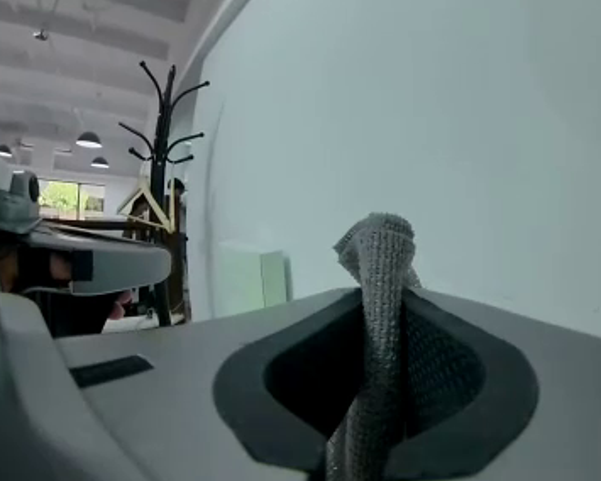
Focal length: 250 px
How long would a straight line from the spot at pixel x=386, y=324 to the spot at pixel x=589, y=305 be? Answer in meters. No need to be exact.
0.28 meters.
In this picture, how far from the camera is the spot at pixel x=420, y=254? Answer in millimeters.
345 millimeters.
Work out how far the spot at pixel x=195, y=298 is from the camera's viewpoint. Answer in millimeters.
1502 millimeters.
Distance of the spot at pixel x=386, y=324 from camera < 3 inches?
No.
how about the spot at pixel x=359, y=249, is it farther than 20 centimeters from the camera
No.
